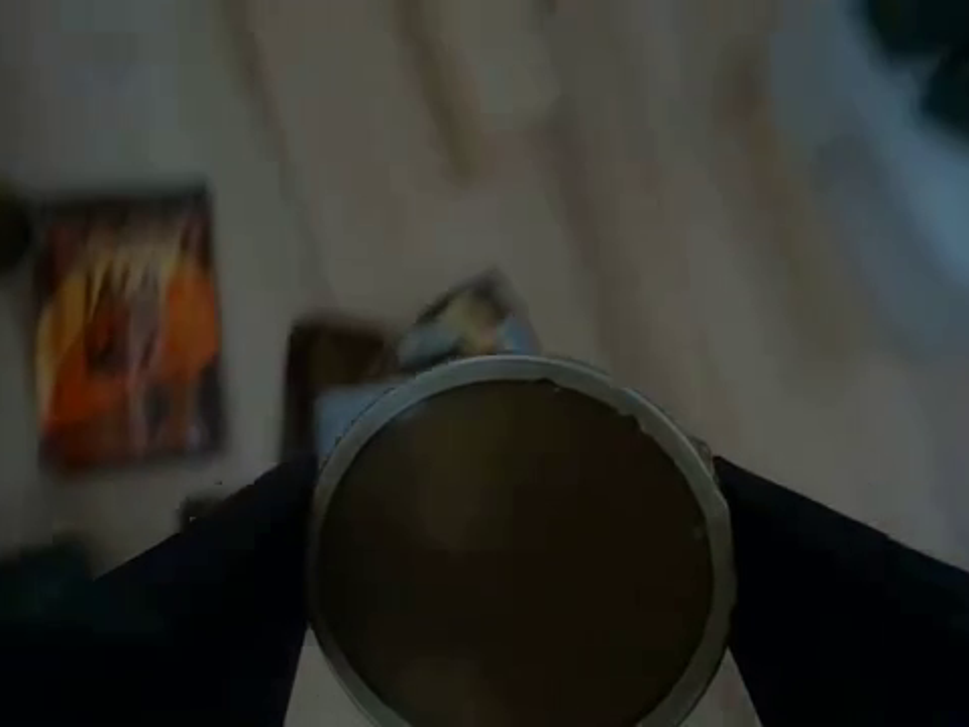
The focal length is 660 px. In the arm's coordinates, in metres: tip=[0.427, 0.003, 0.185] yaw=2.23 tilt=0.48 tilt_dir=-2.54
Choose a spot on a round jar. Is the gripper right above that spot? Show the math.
Round jar: pixel (513, 544)
Spot straight below the gripper: (514, 476)
Gap right in the picture ~ -0.003 m
Gap up in the picture ~ -0.008 m
Picture right, in the arm's axes = (cos(yaw), sin(yaw)) = (cos(2.23), sin(2.23)) = (-0.612, 0.790)
Picture up, in the arm's axes = (-sin(yaw), cos(yaw)) = (-0.790, -0.612)
Move = gap right * picture right + gap up * picture up = -0.003 * (-0.612, 0.790) + (-0.008) * (-0.790, -0.612) = (0.008, 0.003) m
Target = tip + move = (0.427, 0.003) + (0.008, 0.003) = (0.435, 0.006) m
Length of the move = sqrt(0.008**2 + 0.003**2) = 0.009 m
Lined up (within 0.02 m)? 0.009 < 0.02, so yes
